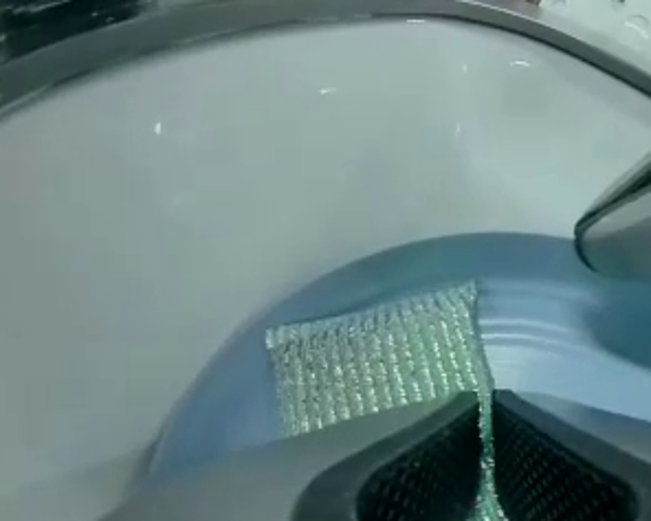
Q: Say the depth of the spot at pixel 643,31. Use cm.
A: It's 195.8 cm away.
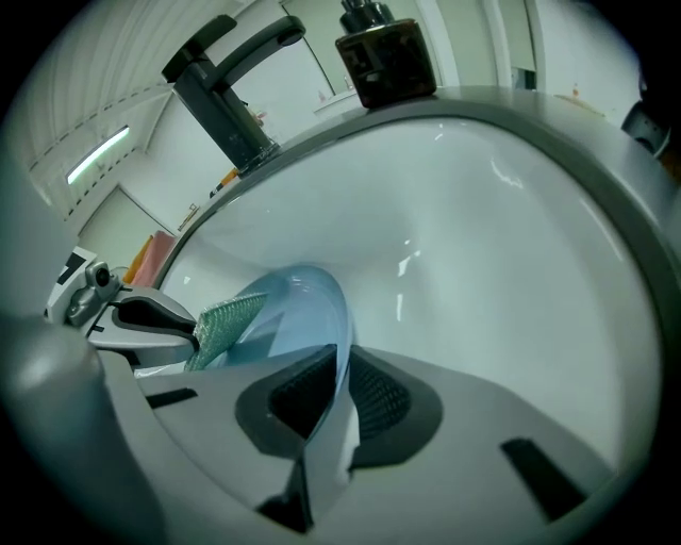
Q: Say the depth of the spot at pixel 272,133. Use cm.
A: It's 190.8 cm away.
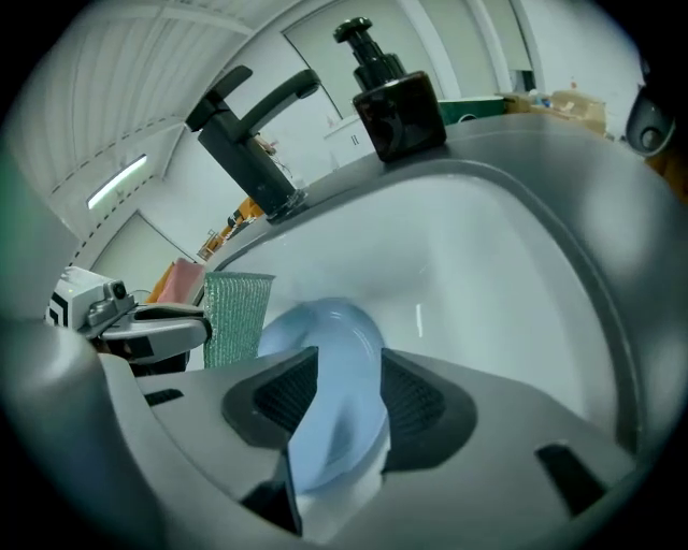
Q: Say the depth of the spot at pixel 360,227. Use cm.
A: It's 16.5 cm away.
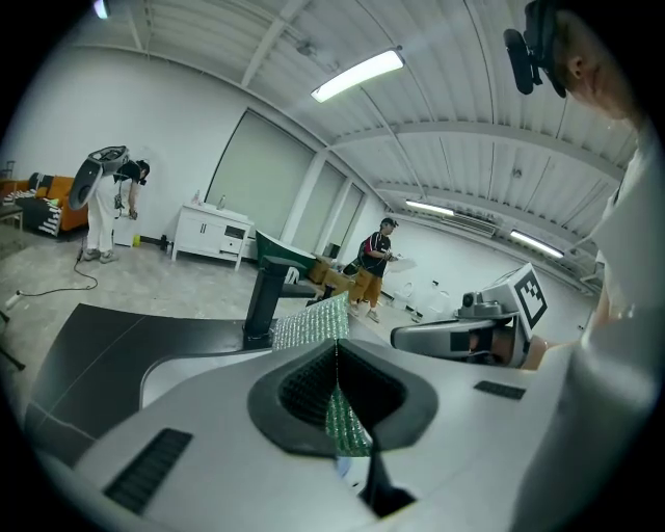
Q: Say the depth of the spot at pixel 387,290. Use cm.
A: It's 451.5 cm away.
